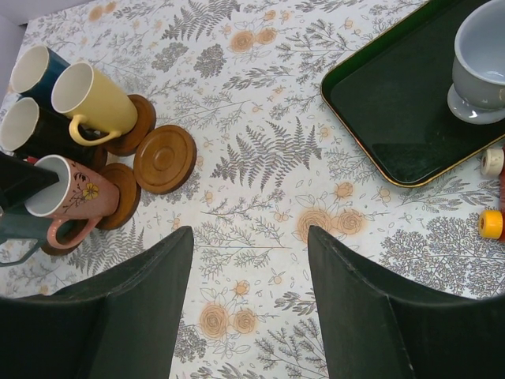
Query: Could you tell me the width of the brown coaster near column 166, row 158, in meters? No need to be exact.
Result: 0.11 m
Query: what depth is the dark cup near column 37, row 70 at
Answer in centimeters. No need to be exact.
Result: 49 cm
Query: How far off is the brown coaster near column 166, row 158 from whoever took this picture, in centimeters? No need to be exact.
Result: 47 cm
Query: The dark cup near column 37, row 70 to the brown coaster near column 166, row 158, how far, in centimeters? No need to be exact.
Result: 26 cm
